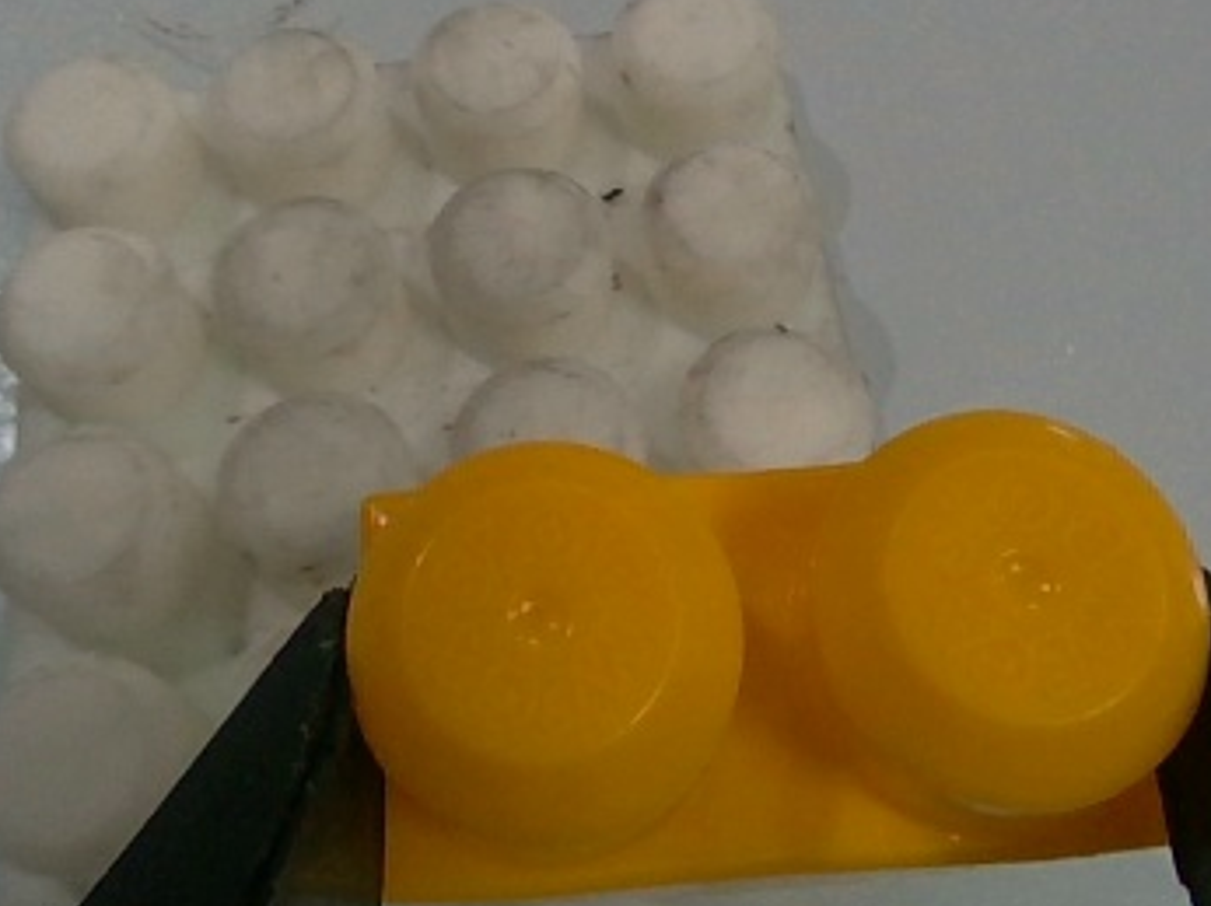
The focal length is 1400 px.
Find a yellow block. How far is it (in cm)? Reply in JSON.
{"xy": [635, 676], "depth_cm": 8.3}
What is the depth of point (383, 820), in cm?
9.2
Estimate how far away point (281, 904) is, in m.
0.073
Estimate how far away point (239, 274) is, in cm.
18.5
